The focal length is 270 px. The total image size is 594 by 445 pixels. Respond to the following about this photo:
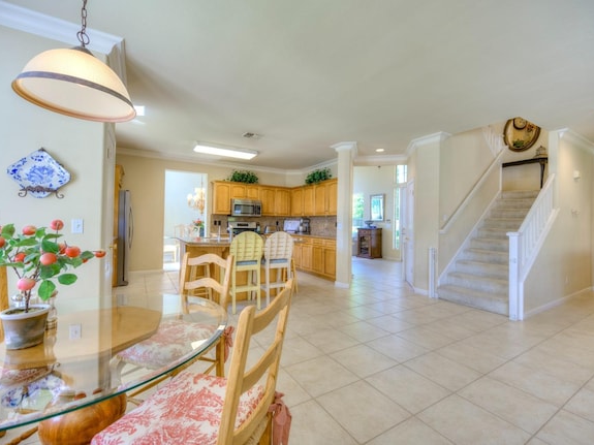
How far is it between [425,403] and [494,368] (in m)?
0.93

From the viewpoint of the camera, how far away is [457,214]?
469cm

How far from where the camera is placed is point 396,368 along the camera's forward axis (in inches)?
92.2

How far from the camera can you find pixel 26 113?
2.14m

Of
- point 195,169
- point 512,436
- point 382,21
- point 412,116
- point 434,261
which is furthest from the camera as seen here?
point 195,169

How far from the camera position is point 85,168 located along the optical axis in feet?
7.47

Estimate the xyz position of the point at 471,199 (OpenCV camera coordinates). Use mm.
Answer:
(3265, -423, 4960)

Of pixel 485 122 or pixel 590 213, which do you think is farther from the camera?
pixel 590 213

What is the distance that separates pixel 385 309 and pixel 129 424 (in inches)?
139

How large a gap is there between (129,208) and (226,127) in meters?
2.63

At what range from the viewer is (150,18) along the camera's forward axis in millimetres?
2091

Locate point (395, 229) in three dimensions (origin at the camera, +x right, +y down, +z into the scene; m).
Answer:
(3.32, 0.24, 9.05)

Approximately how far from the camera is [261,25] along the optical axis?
213 centimetres

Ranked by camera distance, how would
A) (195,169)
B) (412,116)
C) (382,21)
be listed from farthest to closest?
(195,169) → (412,116) → (382,21)

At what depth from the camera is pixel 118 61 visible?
2.53 m

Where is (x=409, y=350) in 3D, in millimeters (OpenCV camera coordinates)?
(1120, 1267, 2658)

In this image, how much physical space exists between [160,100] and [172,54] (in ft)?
3.80

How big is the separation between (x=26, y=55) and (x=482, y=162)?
21.5ft

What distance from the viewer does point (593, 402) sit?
1859 mm

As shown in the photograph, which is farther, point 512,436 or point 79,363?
point 512,436

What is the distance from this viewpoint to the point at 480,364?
236cm

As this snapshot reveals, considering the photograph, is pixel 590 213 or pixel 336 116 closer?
pixel 336 116

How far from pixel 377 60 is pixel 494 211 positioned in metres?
4.63
